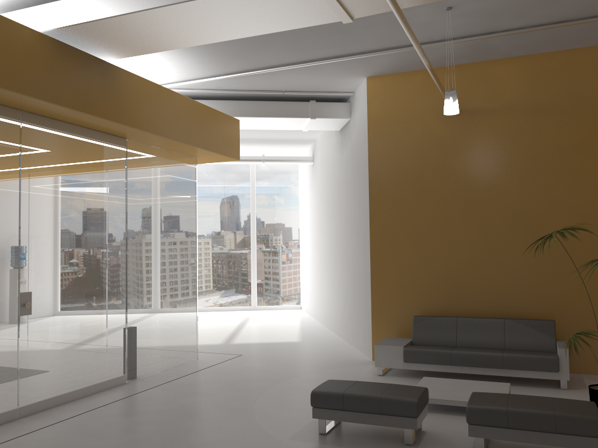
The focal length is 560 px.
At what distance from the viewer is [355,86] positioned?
949cm

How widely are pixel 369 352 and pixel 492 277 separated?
87.7 inches

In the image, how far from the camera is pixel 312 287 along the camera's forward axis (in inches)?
576

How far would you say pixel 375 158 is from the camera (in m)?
8.91

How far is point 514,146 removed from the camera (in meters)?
8.13

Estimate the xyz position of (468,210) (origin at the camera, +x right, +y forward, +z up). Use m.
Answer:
(2.50, 8.33, 0.20)

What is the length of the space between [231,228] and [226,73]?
835 centimetres

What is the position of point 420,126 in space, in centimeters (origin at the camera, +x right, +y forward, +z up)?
(187, 866, 151)

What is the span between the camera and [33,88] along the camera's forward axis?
5.56m

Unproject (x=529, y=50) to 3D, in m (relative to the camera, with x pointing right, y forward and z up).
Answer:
(3.24, 7.92, 2.44)

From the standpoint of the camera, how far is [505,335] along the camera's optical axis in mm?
7662

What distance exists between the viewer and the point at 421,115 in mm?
8657

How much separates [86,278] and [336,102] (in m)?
5.47

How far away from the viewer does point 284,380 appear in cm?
752

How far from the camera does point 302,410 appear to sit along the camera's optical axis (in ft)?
19.9

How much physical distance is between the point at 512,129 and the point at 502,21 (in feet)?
5.81

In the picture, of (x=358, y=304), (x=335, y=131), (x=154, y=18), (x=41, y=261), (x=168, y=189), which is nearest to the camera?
(x=154, y=18)

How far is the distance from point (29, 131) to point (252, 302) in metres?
11.1

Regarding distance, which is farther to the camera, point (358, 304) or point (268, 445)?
point (358, 304)

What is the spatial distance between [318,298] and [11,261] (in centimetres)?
876

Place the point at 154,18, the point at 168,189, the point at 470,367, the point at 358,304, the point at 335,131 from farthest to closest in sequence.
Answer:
the point at 335,131 → the point at 358,304 → the point at 168,189 → the point at 470,367 → the point at 154,18

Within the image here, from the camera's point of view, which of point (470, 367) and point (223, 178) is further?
point (223, 178)

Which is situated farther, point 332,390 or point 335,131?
point 335,131
